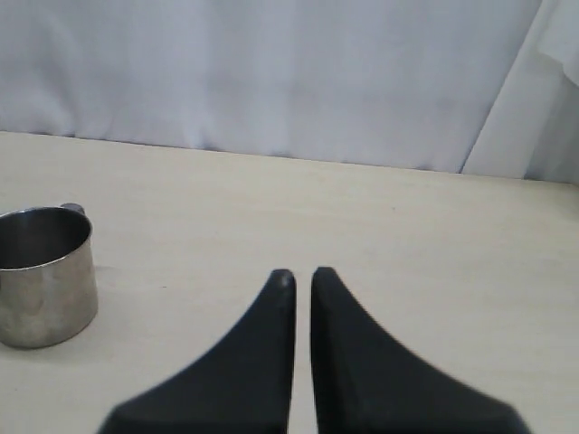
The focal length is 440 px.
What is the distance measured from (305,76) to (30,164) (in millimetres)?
394

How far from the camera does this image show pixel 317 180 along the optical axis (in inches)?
25.84

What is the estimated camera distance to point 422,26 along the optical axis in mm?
617

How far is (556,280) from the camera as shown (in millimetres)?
502

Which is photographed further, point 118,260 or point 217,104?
point 217,104

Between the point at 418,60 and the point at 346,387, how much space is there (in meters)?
0.645

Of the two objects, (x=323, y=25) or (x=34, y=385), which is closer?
(x=34, y=385)

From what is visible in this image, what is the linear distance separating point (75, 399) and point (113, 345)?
0.050 m

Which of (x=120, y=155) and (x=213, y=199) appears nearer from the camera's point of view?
(x=213, y=199)

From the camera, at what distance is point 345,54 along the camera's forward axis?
63.4 centimetres

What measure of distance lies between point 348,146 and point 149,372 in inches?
18.76

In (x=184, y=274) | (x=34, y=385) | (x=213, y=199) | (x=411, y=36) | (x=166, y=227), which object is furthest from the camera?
(x=411, y=36)

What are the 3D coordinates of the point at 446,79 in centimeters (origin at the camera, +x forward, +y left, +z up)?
(65.5, -23.0, 17.5)

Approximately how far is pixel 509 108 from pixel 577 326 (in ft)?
1.181

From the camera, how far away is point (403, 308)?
0.428 m

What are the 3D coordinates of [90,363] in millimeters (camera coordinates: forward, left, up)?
(334, 147, -122)

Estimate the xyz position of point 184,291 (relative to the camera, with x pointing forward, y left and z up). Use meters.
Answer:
(0.414, 0.097, -0.086)

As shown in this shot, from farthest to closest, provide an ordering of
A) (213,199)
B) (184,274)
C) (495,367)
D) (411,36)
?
(411,36), (213,199), (184,274), (495,367)

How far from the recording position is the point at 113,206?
20.81 inches

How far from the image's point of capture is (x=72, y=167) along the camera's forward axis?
0.605 metres

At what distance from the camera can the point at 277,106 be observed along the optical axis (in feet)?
2.206

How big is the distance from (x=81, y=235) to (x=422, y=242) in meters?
0.371

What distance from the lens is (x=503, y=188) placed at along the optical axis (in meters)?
0.708
